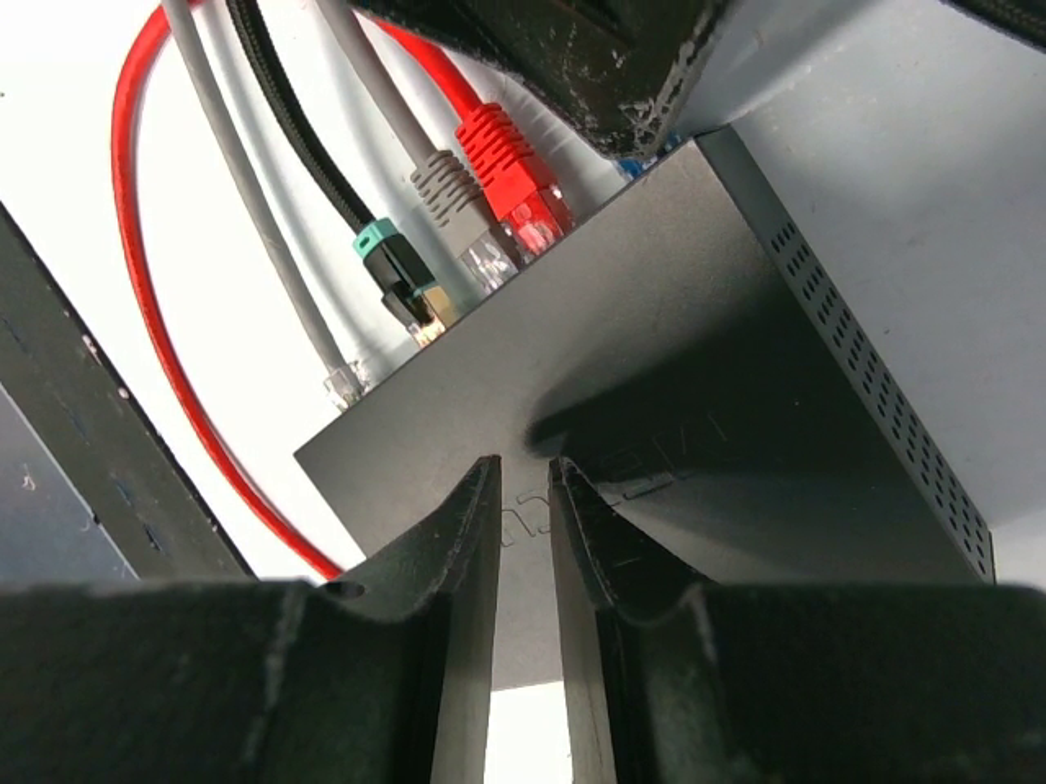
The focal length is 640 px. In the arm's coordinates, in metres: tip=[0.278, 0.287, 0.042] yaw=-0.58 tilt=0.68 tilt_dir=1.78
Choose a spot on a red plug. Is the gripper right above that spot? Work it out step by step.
Red plug: at (520, 188)
Where the gripper would land: (539, 456)
Error right in the image ≈ -0.008 m
Error up in the image ≈ 0.061 m
Image right, in the arm's axes = (cos(yaw), sin(yaw)) = (cos(-0.58), sin(-0.58)) = (0.836, -0.548)
Image up, in the arm's axes = (-sin(yaw), cos(yaw)) = (0.548, 0.836)
Move = error right × image right + error up × image up = -0.008 × (0.836, -0.548) + 0.061 × (0.548, 0.836) = (0.027, 0.055) m
New position = tip + move = (0.278, 0.287) + (0.027, 0.055) = (0.305, 0.342) m
Length of the move = √(0.027² + 0.055²) = 0.061 m
Lined up (within 0.02 m)? 0.061 ≥ 0.02, so no
